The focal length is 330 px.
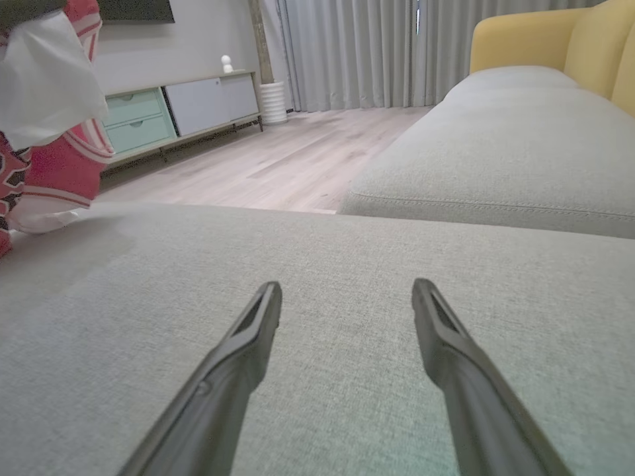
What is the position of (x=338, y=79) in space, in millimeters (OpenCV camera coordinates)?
(238, -1702, 3629)

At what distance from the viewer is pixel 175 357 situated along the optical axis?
18.5cm

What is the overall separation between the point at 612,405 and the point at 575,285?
92 millimetres

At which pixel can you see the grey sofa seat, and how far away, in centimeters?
(381,264), 24.0 centimeters

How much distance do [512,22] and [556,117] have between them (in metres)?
1.962

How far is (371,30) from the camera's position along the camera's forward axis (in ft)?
10.764

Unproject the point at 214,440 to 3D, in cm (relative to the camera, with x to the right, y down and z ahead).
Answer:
(-1.9, 3.8, 5.9)

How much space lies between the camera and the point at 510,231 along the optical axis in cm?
28.7

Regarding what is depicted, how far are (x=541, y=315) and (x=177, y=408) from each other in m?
0.189

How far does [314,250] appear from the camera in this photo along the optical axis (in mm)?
277

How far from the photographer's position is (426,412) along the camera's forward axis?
132 mm

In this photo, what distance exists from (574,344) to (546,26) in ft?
8.575

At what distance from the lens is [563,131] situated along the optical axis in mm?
560

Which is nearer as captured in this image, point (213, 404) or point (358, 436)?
point (213, 404)

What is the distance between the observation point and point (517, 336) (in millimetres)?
161

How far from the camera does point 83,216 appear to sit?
0.456 meters

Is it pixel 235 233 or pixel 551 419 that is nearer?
pixel 551 419

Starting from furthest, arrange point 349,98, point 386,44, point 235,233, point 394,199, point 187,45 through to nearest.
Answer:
1. point 349,98
2. point 386,44
3. point 187,45
4. point 394,199
5. point 235,233
